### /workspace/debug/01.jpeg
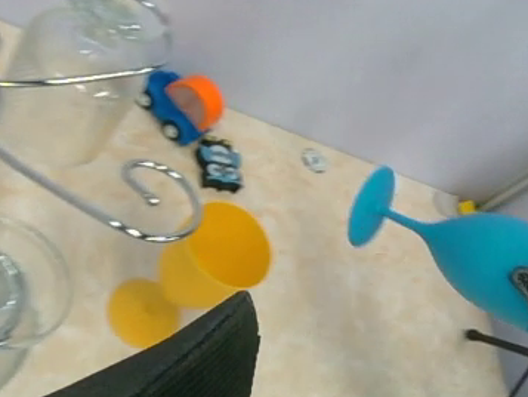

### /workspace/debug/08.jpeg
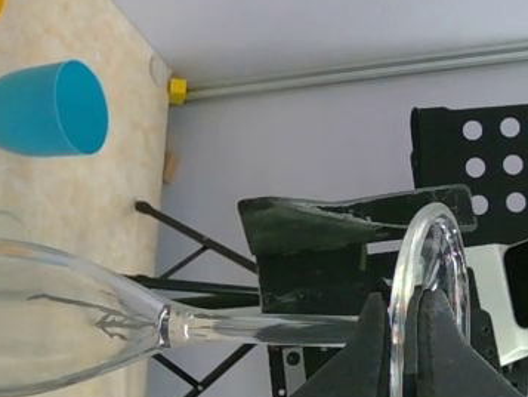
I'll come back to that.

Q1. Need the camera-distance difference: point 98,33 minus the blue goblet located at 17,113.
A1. The depth of point 98,33 minus the depth of the blue goblet located at 17,113 comes out to 38.6 cm.

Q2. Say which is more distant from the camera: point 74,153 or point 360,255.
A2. Between point 74,153 and point 360,255, the one lying at greater depth is point 74,153.

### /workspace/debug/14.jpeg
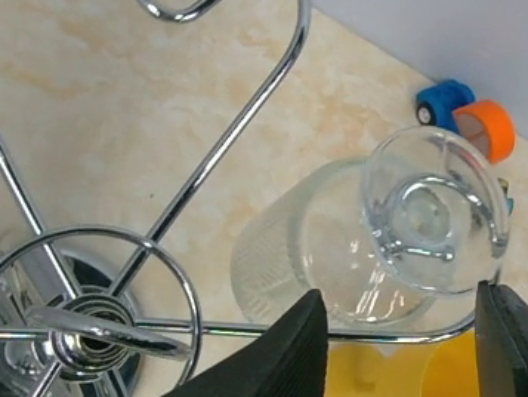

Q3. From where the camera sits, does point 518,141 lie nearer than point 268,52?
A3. No

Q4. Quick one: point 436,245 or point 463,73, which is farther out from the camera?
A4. Between point 463,73 and point 436,245, the greater distance from the camera belongs to point 463,73.

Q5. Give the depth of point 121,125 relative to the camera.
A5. The range from the camera to point 121,125 is 52.4 cm.

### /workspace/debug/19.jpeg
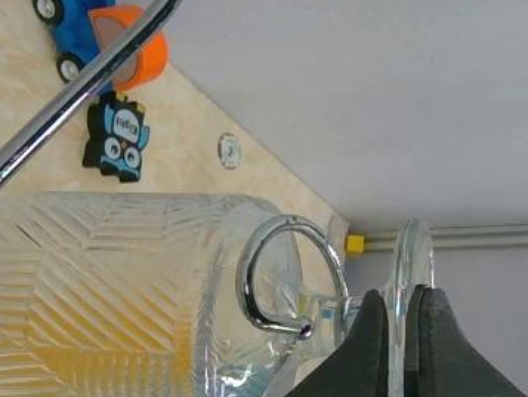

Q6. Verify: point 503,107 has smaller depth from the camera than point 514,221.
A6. Yes

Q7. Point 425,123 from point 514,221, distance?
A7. The 3D distance between point 425,123 and point 514,221 comes to 31.7 cm.

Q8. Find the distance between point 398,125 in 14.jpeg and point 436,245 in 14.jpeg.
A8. Taking depth into account, point 398,125 in 14.jpeg and point 436,245 in 14.jpeg are 43.9 cm apart.

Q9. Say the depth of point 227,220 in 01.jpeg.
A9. From the look of it, point 227,220 in 01.jpeg is 59.8 cm from the camera.

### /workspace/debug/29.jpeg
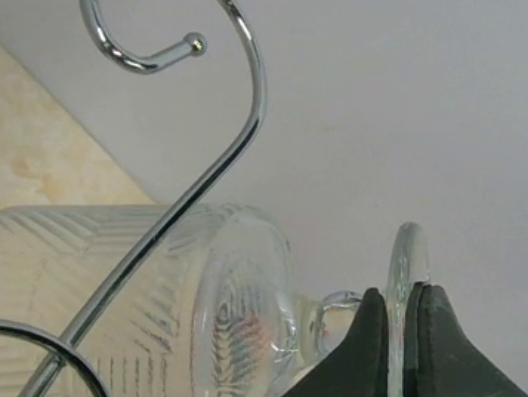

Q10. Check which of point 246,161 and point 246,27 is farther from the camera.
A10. Depth comparison of point 246,161 and point 246,27: the farther is point 246,161.

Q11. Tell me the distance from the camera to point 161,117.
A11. The distance between the camera and point 161,117 comes out to 53.9 cm.

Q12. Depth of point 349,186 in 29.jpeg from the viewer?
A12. The range from the camera to point 349,186 in 29.jpeg is 53.1 cm.

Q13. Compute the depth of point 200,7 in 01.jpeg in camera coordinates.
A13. Looking through the camera, point 200,7 in 01.jpeg is about 76.6 cm away.

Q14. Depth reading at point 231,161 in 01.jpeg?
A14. From the lens, point 231,161 in 01.jpeg is about 83.2 cm away.

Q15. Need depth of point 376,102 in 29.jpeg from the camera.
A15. Point 376,102 in 29.jpeg appears at a camera distance of 46.5 cm.

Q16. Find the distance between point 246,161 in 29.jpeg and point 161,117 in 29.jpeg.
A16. The distance separating point 246,161 in 29.jpeg and point 161,117 in 29.jpeg is roughly 7.3 cm.

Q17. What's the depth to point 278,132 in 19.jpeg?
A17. The camera sees point 278,132 in 19.jpeg at a depth of 77.7 cm.

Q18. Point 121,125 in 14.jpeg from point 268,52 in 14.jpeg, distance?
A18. Point 121,125 in 14.jpeg and point 268,52 in 14.jpeg sit about 14.4 cm from each other.

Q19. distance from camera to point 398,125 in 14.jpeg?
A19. Point 398,125 in 14.jpeg appears at a camera distance of 61.7 cm.

